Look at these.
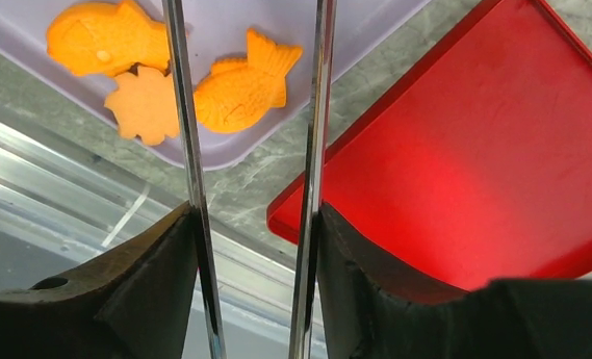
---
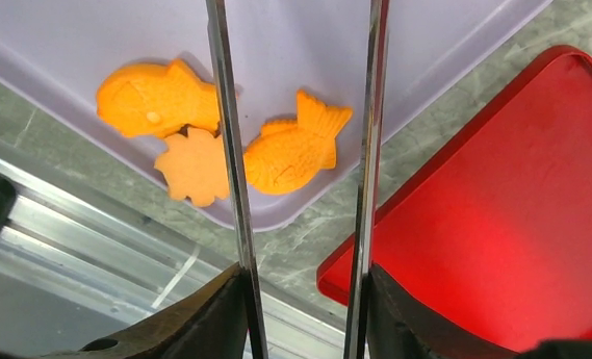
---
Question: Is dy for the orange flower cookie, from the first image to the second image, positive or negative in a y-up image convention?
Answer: negative

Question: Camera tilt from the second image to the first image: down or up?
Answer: down

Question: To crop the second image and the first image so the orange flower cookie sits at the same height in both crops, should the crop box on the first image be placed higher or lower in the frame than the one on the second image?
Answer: higher

